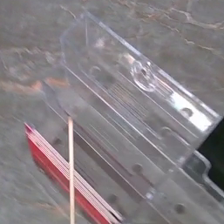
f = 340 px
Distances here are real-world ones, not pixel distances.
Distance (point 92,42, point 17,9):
3.5 inches.
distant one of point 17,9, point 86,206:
Point 17,9.
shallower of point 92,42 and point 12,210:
Point 12,210.
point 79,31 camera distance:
12.6 inches.
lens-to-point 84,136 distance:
11.2 inches.
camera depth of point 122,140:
11.1 inches.
